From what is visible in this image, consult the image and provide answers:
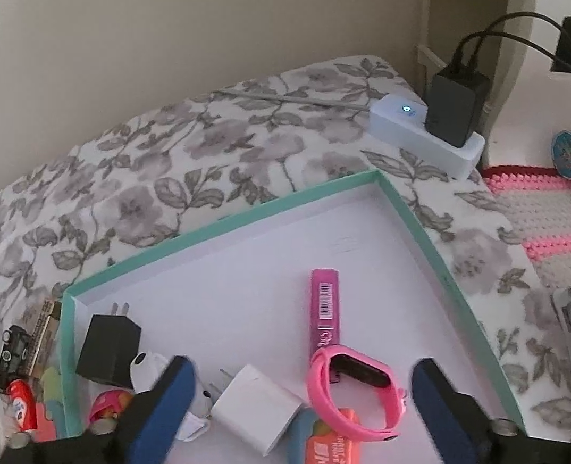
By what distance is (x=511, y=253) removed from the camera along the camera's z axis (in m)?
0.22

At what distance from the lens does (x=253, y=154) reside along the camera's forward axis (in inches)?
13.00

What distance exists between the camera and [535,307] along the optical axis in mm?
194

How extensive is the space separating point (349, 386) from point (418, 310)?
7.2 cm

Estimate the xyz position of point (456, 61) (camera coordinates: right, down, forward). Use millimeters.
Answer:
(134, -143, 212)

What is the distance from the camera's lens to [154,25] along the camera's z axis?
37.4cm

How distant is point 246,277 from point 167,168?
0.582 ft

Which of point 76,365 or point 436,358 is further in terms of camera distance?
point 76,365

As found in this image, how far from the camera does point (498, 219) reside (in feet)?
0.80

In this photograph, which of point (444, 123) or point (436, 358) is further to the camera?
point (444, 123)

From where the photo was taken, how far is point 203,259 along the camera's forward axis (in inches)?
10.31

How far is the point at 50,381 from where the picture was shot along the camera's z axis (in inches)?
8.21

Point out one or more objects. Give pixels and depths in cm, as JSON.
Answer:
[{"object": "black plug", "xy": [105, 347], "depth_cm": 20.2}, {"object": "pink watch", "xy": [349, 399], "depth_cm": 18.3}, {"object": "floral bedspread", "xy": [168, 166], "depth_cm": 34.7}, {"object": "magenta tube", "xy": [324, 312], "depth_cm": 21.0}, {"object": "teal-rimmed tray", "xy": [434, 257], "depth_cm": 20.8}, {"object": "white charger", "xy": [255, 407], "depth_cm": 16.5}]

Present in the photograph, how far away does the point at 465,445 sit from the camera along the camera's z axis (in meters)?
0.06

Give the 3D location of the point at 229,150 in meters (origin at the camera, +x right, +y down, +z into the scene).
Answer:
(-0.060, -0.088, 0.341)

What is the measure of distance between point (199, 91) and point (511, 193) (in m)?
0.44

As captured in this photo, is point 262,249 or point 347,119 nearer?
point 262,249

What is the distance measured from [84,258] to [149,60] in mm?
305
